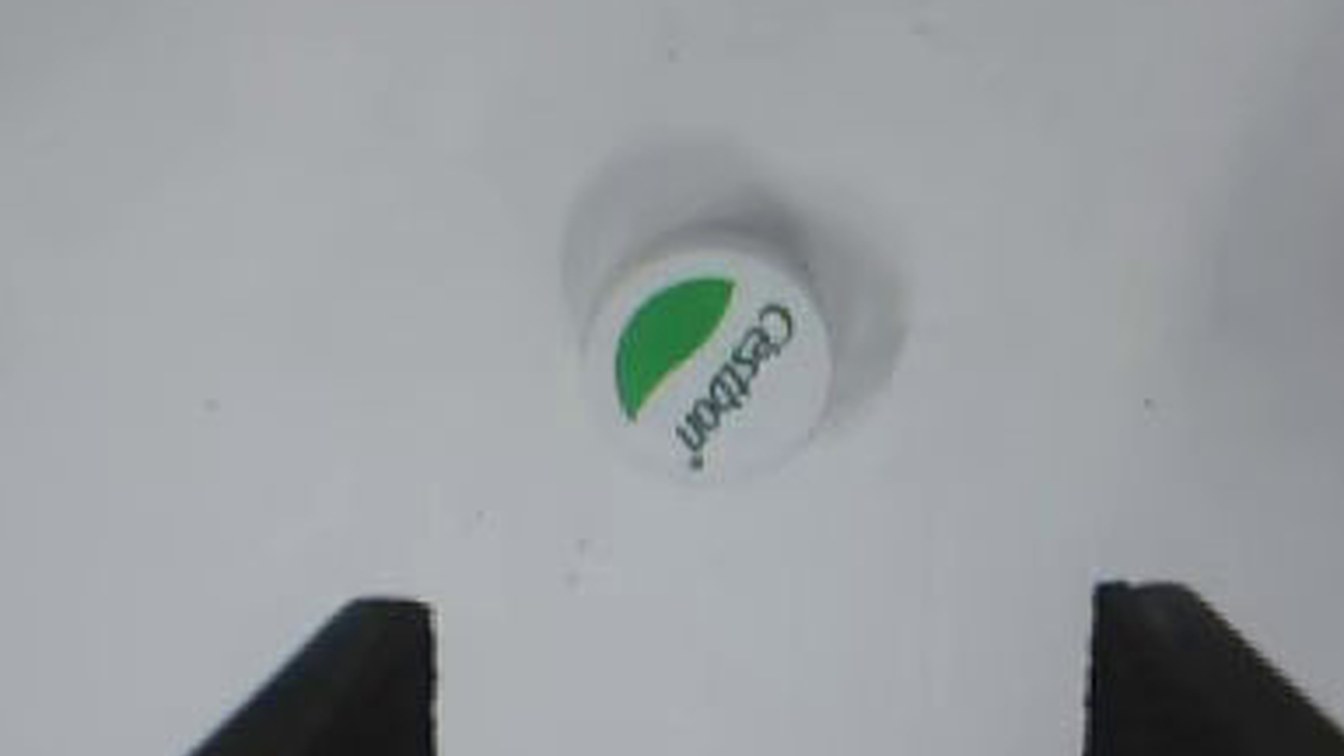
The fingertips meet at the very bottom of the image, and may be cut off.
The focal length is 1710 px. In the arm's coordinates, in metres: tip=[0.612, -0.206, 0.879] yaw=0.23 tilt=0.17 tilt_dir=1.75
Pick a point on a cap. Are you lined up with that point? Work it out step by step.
Cap: at (705, 369)
Going straight down, the gripper lands at: (751, 399)
Error right in the image ≈ -0.005 m
Error up in the image ≈ 0.003 m
Image right, in the arm's axes = (cos(yaw), sin(yaw)) = (cos(0.23), sin(0.23)) = (0.974, 0.228)
Image up, in the arm's axes = (-sin(yaw), cos(yaw)) = (-0.228, 0.974)
Move = error right * image right + error up * image up = -0.005 * (0.974, 0.228) + 0.003 * (-0.228, 0.974) = (-0.006, 0.002) m
Target = tip + move = (0.612, -0.206) + (-0.006, 0.002) = (0.606, -0.204) m
Length of the move = sqrt((-0.006)^2 + 0.002^2) = 0.006 m
Lined up (within 0.02 m)? 0.006 < 0.02, so yes
